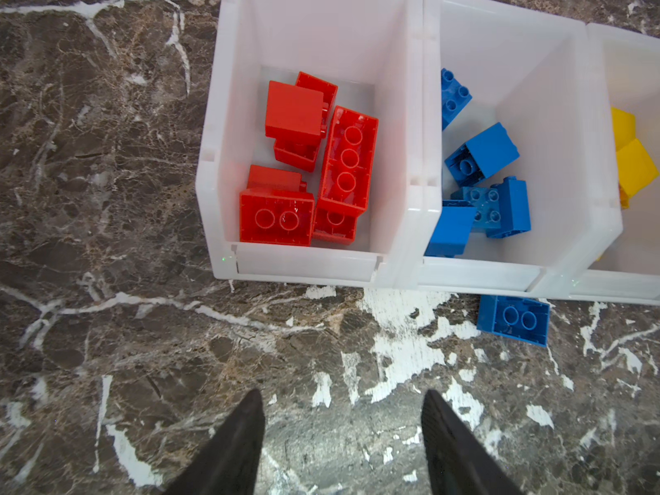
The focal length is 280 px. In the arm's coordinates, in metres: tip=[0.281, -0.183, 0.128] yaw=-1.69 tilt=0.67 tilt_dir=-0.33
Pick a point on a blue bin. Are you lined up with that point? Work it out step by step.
Blue bin: pixel (479, 274)
Going straight down, the gripper lands at: (312, 350)
Offset right in the image: about 0.111 m
Offset up in the image: about 0.050 m
Image right, in the arm's axes = (cos(yaw), sin(yaw)) = (cos(-1.69), sin(-1.69)) = (-0.119, -0.993)
Image up, in the arm's axes = (-sin(yaw), cos(yaw)) = (0.993, -0.119)
Move = offset right * image right + offset up * image up = 0.111 * (-0.119, -0.993) + 0.050 * (0.993, -0.119) = (0.036, -0.116) m
New position = tip + move = (0.281, -0.183) + (0.036, -0.116) = (0.317, -0.299) m
Length of the move = sqrt(0.036^2 + (-0.116)^2) = 0.121 m
Lined up (within 0.02 m)? 0.121 >= 0.02, so no
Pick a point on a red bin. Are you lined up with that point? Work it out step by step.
Red bin: pixel (213, 172)
Going straight down, the gripper lands at: (312, 350)
Offset right in the image: about -0.058 m
Offset up in the image: about 0.094 m
Image right, in the arm's axes = (cos(yaw), sin(yaw)) = (cos(-1.69), sin(-1.69)) = (-0.119, -0.993)
Image up, in the arm's axes = (-sin(yaw), cos(yaw)) = (0.993, -0.119)
Move = offset right * image right + offset up * image up = -0.058 * (-0.119, -0.993) + 0.094 * (0.993, -0.119) = (0.100, 0.046) m
New position = tip + move = (0.281, -0.183) + (0.100, 0.046) = (0.381, -0.137) m
Length of the move = sqrt(0.100^2 + 0.046^2) = 0.110 m
Lined up (within 0.02 m)? 0.110 >= 0.02, so no
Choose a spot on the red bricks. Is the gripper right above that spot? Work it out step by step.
Red bricks: pixel (347, 158)
Going straight down, the gripper lands at: (312, 350)
Offset right in the image: about 0.018 m
Offset up in the image: about 0.124 m
Image right, in the arm's axes = (cos(yaw), sin(yaw)) = (cos(-1.69), sin(-1.69)) = (-0.119, -0.993)
Image up, in the arm's axes = (-sin(yaw), cos(yaw)) = (0.993, -0.119)
Move = offset right * image right + offset up * image up = 0.018 * (-0.119, -0.993) + 0.124 * (0.993, -0.119) = (0.121, -0.033) m
New position = tip + move = (0.281, -0.183) + (0.121, -0.033) = (0.402, -0.216) m
Length of the move = sqrt(0.121^2 + (-0.033)^2) = 0.125 m
Lined up (within 0.02 m)? 0.125 >= 0.02, so no
